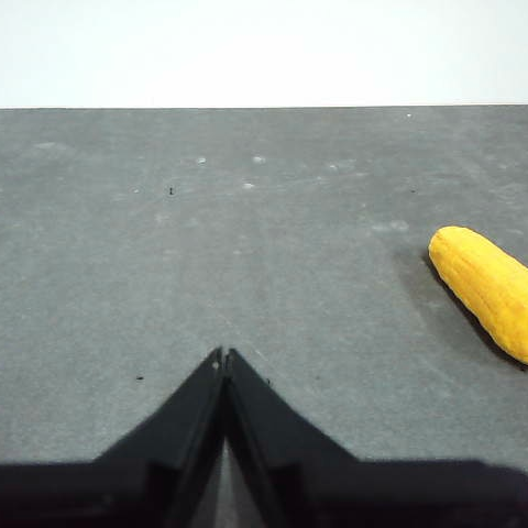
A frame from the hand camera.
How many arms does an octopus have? An octopus has eight arms.
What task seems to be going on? The gripper may be about to pick something up from the grey surface, though the photo doesn't make the task certain.
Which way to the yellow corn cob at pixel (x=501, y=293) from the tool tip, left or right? right
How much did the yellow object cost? The photo can't show what it cost, so I can't tell.
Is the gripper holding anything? No, it's empty.
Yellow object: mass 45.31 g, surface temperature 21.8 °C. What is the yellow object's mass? The yellow object's mass is 45.31 g.
